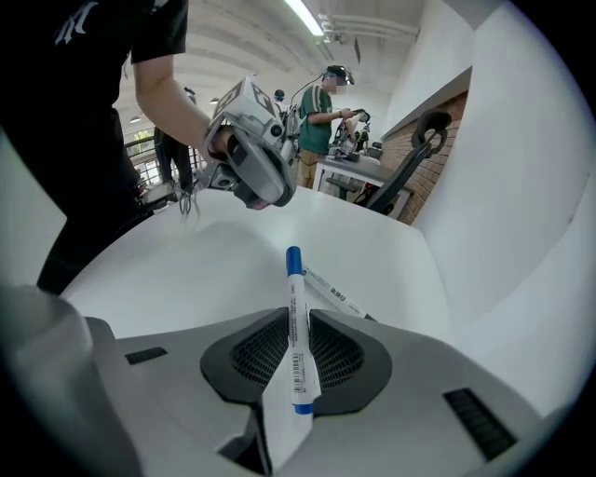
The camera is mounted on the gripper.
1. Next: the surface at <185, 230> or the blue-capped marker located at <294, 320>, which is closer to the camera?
the blue-capped marker located at <294, 320>
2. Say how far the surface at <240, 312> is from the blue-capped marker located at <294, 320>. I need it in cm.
7.0 cm
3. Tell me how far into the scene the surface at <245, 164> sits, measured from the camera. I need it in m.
0.138 m
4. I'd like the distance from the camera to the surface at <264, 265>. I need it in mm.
195 mm
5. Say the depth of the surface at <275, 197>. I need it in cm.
13.9 cm
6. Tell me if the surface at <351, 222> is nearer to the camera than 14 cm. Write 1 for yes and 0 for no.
0
